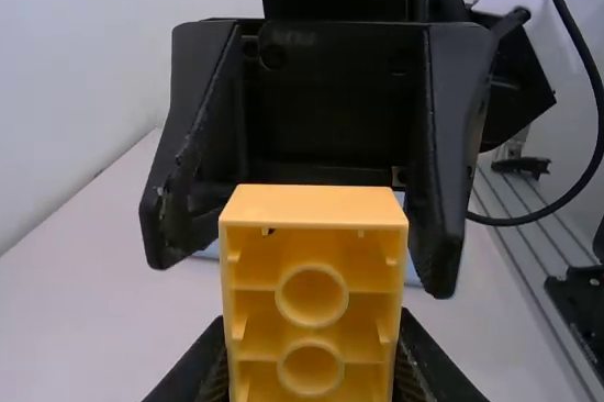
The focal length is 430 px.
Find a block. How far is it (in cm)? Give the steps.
Position in the image: (313, 256)
Edge pixels: (223, 311), (399, 311)
Size in the image = 399 − 223 = 176 px
Real size ≈ 3.2 cm
Distance from the camera = focal length × real size ÷ size in the image = 430 × 3.2 ÷ 176 = 7.8 cm
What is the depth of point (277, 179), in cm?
15.3
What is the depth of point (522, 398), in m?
0.425
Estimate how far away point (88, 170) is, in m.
0.746
